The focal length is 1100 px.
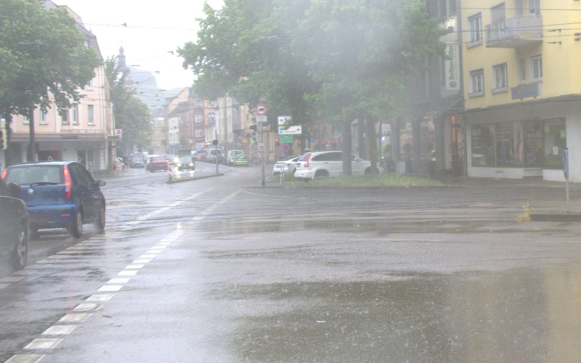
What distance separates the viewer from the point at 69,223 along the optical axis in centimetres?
1990

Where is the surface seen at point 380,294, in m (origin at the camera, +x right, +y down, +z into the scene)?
(1.00, 1.24, 12.17)

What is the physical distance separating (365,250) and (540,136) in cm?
3336

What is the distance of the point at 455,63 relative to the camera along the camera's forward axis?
188 feet

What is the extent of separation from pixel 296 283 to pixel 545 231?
8.27 m

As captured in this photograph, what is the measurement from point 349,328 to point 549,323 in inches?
74.6

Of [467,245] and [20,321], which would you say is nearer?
[20,321]

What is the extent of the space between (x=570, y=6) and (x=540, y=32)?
2.15m

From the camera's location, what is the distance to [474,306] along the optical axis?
11.3m

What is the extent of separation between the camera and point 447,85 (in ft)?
202

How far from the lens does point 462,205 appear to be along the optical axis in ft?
103

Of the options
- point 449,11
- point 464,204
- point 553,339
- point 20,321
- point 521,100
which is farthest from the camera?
point 449,11

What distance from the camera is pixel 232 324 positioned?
10.2 meters

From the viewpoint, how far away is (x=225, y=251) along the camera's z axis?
1745cm

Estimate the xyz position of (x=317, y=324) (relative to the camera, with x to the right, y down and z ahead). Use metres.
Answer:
(0.25, 1.31, 10.14)

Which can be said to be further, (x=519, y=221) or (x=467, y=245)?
(x=519, y=221)

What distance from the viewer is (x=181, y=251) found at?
57.3ft

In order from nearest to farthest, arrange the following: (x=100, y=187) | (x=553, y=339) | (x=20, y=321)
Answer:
(x=553, y=339) → (x=20, y=321) → (x=100, y=187)

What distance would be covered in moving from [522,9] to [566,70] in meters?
5.88

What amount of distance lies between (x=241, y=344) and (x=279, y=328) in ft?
2.92

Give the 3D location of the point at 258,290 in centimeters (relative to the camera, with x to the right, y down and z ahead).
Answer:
(-36, 126, 1275)

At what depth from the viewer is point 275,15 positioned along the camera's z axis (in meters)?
59.0

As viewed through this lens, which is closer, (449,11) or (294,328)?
(294,328)
